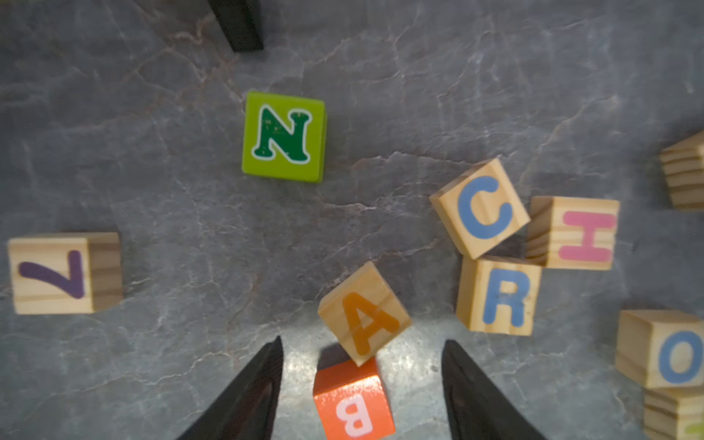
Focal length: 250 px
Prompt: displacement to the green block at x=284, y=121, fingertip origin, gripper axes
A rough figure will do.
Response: 3 centimetres to the left, 8 centimetres up, 4 centimetres forward

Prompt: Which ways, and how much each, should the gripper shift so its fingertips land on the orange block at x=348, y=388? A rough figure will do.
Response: 0 centimetres to the left, 2 centimetres down, 0 centimetres forward

